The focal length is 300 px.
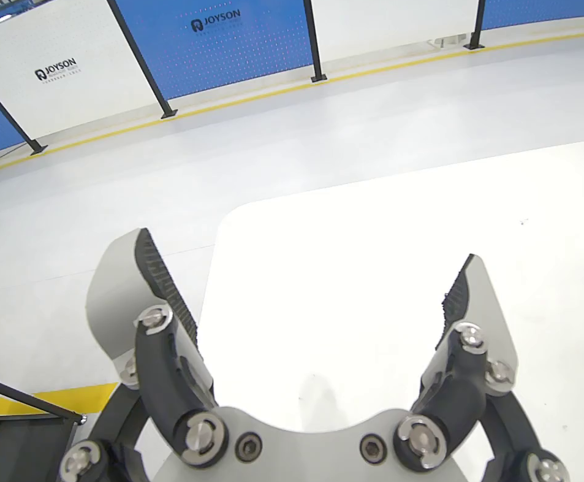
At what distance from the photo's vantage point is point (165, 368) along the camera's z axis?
0.08 meters

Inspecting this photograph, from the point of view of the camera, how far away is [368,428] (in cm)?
6.2

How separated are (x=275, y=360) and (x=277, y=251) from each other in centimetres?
13.9

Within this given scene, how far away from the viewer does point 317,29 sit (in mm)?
2241

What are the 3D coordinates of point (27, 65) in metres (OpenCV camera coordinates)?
(-2.049, -1.350, 2.212)

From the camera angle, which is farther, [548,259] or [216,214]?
[216,214]

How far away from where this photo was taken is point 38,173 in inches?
91.32

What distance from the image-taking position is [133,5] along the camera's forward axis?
207.6 centimetres

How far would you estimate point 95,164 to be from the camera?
2187 mm

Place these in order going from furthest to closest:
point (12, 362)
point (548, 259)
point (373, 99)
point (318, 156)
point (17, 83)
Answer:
point (17, 83)
point (373, 99)
point (318, 156)
point (12, 362)
point (548, 259)

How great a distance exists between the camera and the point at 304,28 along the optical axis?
2.24m

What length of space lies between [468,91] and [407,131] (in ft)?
2.12

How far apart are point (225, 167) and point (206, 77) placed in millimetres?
1171

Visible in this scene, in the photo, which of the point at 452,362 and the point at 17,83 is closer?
the point at 452,362

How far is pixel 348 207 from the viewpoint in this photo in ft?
1.32

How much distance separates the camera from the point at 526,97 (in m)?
1.68

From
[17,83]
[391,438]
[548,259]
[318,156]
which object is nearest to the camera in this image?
[391,438]

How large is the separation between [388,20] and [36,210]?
287.0cm

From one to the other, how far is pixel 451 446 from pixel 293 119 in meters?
2.15

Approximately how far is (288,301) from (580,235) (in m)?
0.33

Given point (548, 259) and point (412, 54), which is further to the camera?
point (412, 54)

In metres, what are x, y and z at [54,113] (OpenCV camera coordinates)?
(-1.999, -1.075, 2.468)

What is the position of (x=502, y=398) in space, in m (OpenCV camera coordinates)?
(0.061, 0.046, 0.079)
